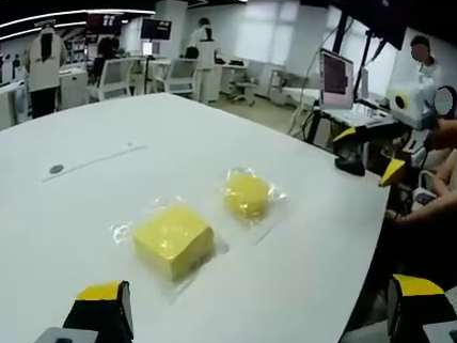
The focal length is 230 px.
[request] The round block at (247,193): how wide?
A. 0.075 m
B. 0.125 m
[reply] A
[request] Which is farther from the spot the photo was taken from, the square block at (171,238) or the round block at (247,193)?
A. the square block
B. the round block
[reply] B
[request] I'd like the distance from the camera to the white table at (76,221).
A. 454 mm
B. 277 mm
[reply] B
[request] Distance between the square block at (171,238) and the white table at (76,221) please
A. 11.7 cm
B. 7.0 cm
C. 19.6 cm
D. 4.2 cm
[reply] C
